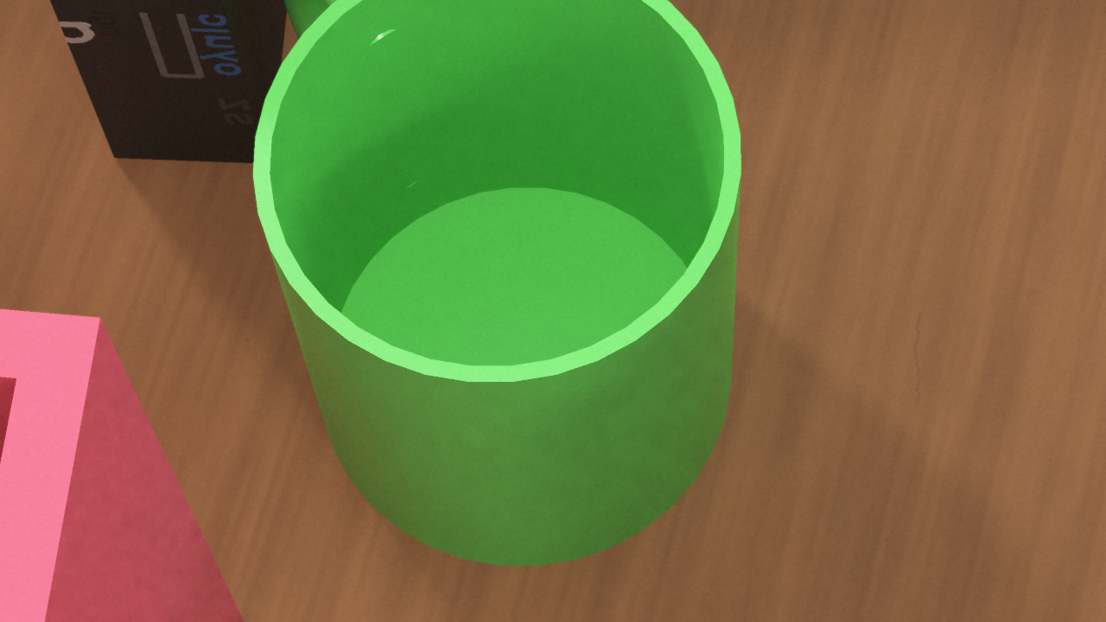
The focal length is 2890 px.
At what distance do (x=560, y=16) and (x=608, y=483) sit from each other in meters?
0.090

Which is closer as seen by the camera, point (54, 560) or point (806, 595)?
point (54, 560)

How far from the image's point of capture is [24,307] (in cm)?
62.3

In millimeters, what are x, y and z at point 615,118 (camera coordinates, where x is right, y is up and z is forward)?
(13, 39, 582)

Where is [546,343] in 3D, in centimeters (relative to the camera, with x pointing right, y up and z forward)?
(-0.1, -0.7, 61.1)

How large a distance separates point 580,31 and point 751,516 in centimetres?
11.1

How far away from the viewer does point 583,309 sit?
614 millimetres

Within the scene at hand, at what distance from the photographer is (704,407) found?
1.874 ft

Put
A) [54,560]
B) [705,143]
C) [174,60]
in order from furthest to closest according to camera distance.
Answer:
[174,60] → [705,143] → [54,560]

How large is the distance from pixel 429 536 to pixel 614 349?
0.104m

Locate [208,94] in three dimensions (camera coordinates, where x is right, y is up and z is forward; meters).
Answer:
(-0.072, 0.045, 0.604)

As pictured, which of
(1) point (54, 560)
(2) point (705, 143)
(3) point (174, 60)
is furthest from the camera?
(3) point (174, 60)

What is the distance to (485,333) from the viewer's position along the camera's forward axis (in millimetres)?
612

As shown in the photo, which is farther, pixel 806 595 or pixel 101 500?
pixel 806 595

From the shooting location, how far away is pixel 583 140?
599mm

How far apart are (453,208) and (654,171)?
0.054 meters

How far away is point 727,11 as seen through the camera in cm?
64.5

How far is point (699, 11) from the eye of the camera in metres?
0.645

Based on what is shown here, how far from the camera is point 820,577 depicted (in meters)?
0.593

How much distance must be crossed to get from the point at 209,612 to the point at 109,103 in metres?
0.124

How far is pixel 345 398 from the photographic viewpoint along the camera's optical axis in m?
0.542

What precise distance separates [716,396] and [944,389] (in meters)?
0.057
